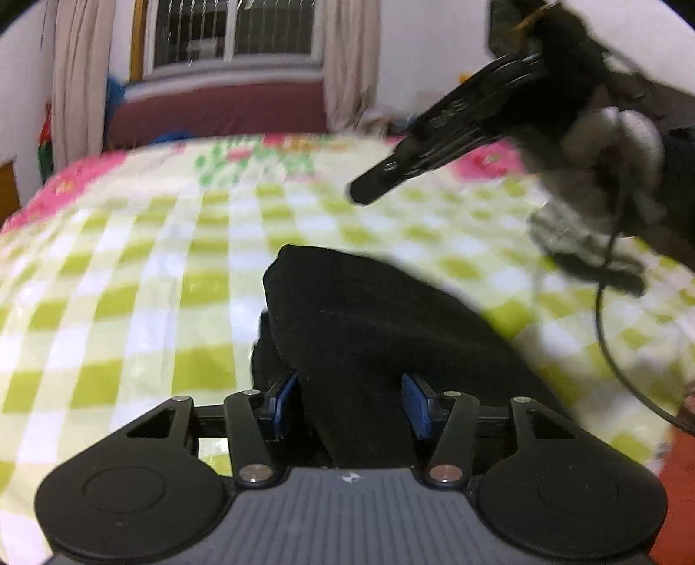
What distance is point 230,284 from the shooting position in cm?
35.1

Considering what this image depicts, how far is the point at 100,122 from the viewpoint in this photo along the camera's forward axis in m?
1.442

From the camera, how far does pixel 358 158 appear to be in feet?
3.026

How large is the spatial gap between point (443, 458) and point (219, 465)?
18.0cm

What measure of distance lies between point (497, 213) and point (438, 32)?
2.145 metres

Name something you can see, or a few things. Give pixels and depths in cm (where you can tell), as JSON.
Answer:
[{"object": "green-and-white checked bed cover", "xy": [143, 269], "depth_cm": 35.7}, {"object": "black cable", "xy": [599, 330]}, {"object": "maroon headboard", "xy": [217, 108], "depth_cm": 175.7}, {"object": "curtained window", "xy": [234, 34]}]

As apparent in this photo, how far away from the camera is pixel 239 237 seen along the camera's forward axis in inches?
18.21

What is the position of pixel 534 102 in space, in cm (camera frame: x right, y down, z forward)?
(10.4, -11.2, 13.5)

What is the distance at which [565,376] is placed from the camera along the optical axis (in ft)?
0.952

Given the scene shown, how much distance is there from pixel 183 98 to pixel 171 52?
57.3 centimetres

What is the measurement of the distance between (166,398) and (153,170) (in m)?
0.826

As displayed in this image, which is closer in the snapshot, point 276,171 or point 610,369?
point 610,369

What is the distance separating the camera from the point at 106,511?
38mm

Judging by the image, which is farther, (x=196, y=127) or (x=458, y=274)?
(x=196, y=127)

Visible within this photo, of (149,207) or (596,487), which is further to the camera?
(149,207)

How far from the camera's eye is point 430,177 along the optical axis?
85.2 centimetres

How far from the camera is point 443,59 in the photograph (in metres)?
1.886

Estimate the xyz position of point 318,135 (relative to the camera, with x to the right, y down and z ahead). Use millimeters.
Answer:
(-205, -1145, 2029)
